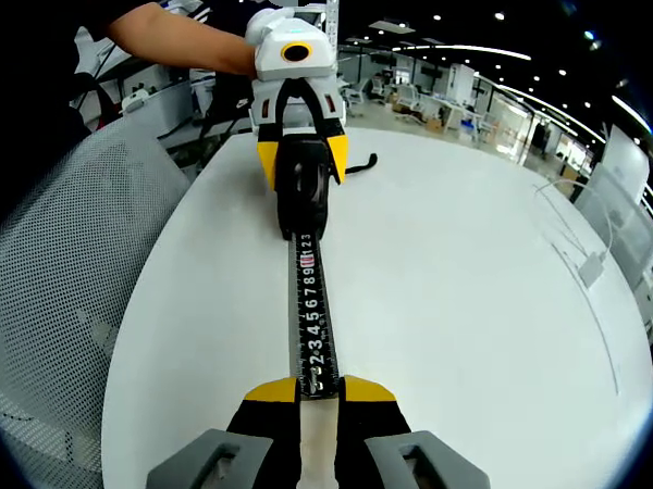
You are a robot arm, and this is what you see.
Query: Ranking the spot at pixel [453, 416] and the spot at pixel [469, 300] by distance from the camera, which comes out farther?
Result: The spot at pixel [469, 300] is the farther one.
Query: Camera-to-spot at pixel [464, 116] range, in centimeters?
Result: The camera is 334.5 cm from the spot at pixel [464, 116].
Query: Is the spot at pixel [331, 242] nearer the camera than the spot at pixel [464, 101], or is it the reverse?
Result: The spot at pixel [331, 242] is in front.
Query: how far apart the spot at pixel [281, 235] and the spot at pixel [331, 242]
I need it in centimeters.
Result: roughly 4.8 cm
